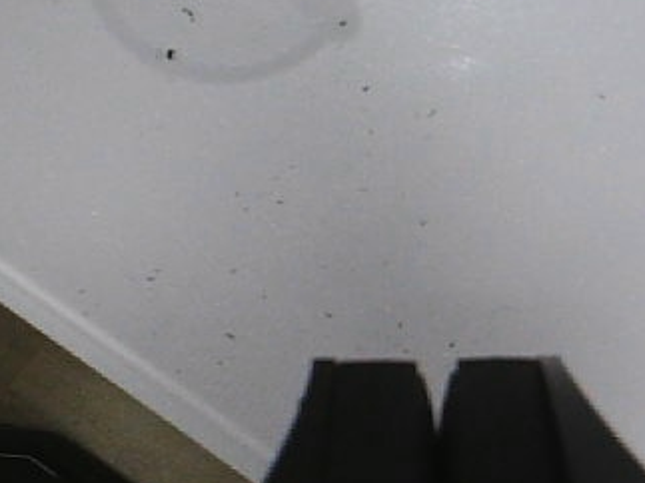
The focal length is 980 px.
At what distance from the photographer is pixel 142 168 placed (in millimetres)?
321

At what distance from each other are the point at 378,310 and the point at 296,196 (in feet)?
0.148

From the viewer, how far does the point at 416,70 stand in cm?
32.6

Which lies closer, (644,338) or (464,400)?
(464,400)

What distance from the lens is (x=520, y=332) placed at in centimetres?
30.2

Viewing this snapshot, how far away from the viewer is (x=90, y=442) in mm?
1065

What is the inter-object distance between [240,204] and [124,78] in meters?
0.059

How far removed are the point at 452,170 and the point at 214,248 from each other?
0.080m

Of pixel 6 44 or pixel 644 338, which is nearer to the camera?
pixel 644 338

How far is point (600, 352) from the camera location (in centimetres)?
29.9

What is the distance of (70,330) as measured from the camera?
1.011 feet

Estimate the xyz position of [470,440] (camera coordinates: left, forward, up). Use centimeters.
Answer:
(-1.5, 10.1, -2.0)

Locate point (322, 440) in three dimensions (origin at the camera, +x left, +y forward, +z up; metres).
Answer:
(0.000, 0.100, -0.020)

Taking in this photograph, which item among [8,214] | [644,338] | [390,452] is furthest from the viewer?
[8,214]

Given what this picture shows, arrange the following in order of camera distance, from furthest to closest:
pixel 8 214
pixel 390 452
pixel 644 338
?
pixel 8 214, pixel 644 338, pixel 390 452

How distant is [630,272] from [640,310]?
0.012 m

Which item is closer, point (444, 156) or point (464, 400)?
point (464, 400)

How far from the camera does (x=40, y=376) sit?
1.087 metres

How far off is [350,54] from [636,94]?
97 millimetres

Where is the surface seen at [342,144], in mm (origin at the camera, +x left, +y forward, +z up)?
(-6, 320, 32)

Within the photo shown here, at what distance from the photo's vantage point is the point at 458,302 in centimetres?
30.5

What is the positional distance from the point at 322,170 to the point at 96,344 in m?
0.086

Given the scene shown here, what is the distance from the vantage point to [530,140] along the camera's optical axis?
0.317 metres
